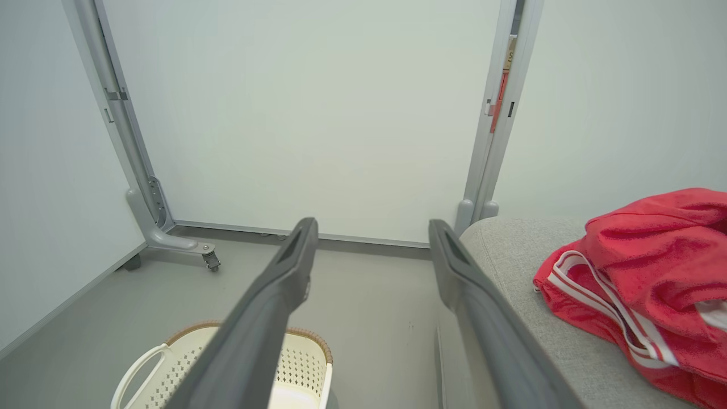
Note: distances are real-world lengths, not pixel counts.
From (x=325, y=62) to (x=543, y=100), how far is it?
1.700ft

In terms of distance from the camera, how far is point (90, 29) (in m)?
0.625

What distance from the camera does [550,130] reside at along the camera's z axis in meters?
0.660

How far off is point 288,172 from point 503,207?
61.3 centimetres

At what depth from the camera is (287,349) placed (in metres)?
0.508

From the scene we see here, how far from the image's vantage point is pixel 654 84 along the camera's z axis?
1.908ft

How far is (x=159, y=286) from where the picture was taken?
30.96 inches

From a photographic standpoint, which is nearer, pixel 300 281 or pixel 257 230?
pixel 300 281

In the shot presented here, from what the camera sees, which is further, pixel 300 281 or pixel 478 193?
pixel 478 193

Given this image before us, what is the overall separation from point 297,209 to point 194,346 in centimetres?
44.8

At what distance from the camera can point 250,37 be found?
2.146 feet

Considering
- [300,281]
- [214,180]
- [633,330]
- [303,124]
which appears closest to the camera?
[300,281]

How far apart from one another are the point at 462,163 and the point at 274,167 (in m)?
0.520

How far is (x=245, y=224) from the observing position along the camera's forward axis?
91.2cm

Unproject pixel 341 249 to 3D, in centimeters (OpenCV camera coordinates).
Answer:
(-7.1, 15.5, 94.7)

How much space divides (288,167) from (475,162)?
1.673ft

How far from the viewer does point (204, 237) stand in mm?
998

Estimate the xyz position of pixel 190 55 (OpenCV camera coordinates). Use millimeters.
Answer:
(-435, -376, 689)

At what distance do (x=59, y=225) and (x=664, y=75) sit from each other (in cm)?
138.1

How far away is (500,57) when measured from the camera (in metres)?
0.612

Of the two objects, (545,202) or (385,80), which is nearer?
(385,80)

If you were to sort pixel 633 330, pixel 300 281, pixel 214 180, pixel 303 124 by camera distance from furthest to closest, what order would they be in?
pixel 214 180 > pixel 303 124 > pixel 633 330 > pixel 300 281

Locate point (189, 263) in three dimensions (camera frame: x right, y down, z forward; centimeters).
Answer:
(-55.0, 19.0, 87.5)
